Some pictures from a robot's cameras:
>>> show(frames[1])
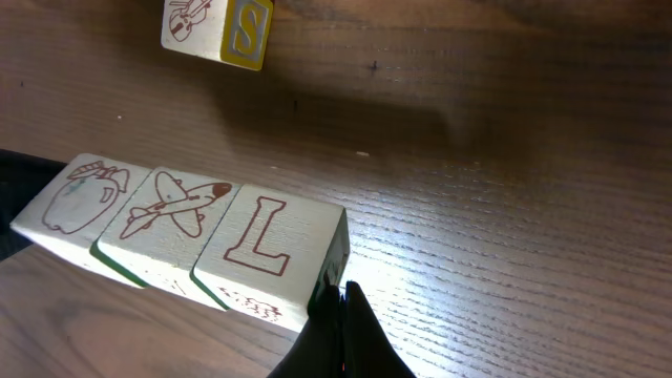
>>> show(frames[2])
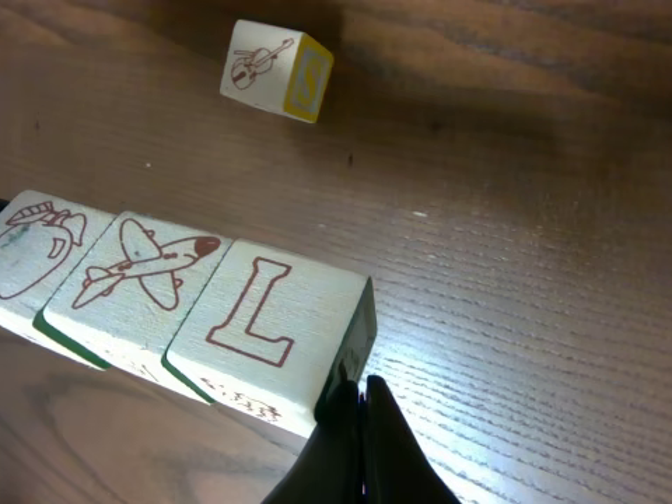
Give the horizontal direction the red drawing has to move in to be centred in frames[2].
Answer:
right
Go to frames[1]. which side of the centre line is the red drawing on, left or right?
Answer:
left
